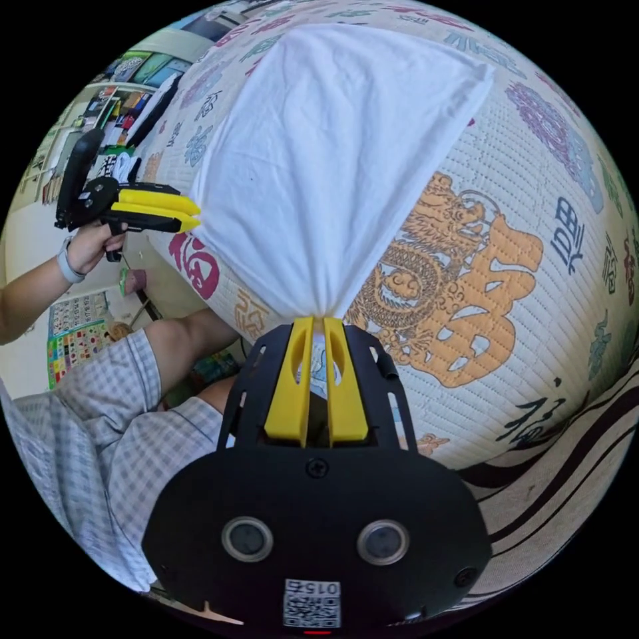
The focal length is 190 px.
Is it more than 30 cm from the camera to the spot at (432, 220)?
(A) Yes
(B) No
(B)
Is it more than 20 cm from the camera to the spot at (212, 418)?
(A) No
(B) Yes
(B)
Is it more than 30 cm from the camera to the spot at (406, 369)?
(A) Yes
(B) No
(B)
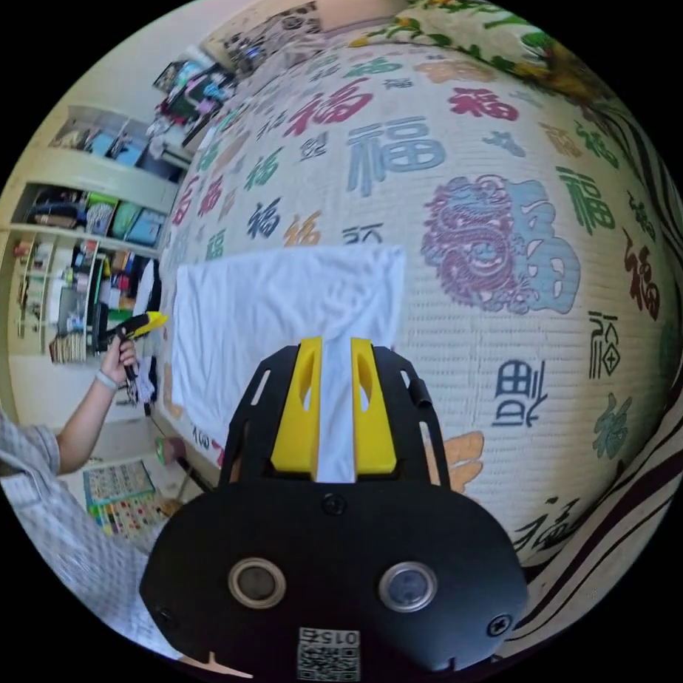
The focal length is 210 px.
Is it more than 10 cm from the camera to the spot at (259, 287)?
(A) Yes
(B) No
(A)
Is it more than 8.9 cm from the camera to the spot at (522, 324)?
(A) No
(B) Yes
(B)
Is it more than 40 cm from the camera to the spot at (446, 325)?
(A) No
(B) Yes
(A)
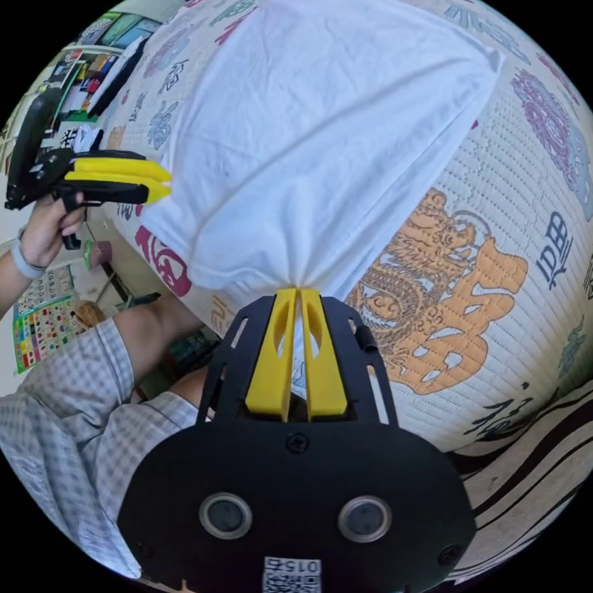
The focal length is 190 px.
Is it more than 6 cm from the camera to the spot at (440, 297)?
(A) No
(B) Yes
(B)
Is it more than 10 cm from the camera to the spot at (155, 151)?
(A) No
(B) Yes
(B)
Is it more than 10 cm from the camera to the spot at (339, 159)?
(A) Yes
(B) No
(A)
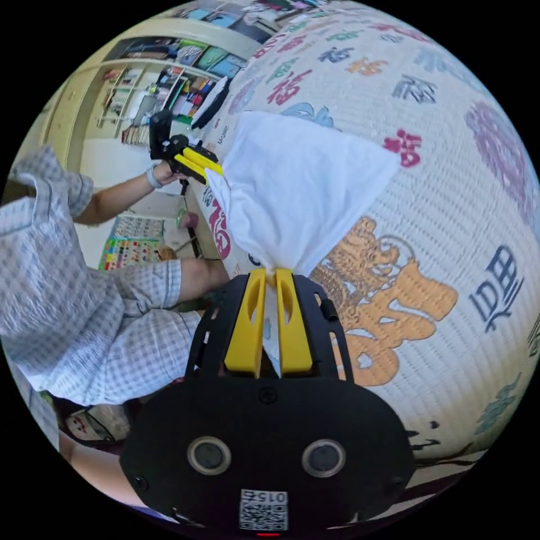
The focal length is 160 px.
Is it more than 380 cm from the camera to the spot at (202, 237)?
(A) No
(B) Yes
(A)
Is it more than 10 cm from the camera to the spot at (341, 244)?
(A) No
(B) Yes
(B)
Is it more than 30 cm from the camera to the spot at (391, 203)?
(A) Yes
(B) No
(B)
